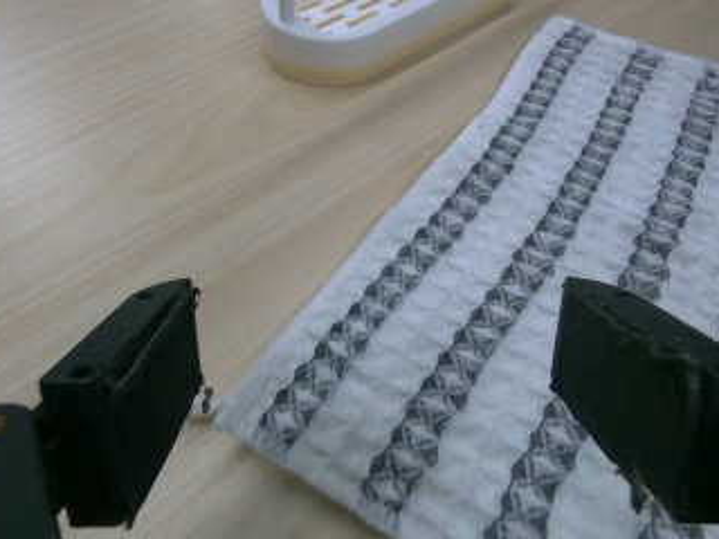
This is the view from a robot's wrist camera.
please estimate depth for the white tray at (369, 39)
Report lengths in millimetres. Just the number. 224
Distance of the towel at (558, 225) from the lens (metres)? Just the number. 0.191
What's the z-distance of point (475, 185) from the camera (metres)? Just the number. 0.201
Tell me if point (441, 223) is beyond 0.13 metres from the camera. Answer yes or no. yes
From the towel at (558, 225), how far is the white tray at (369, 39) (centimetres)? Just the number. 11.9
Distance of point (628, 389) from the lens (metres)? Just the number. 0.078
